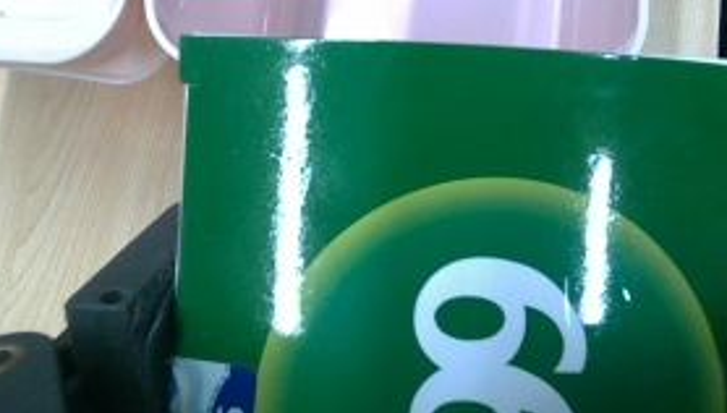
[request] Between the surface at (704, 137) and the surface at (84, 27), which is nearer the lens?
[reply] surface at (704, 137)
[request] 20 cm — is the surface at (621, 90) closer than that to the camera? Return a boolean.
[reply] True
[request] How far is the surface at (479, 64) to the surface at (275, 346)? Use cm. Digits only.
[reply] 4.3
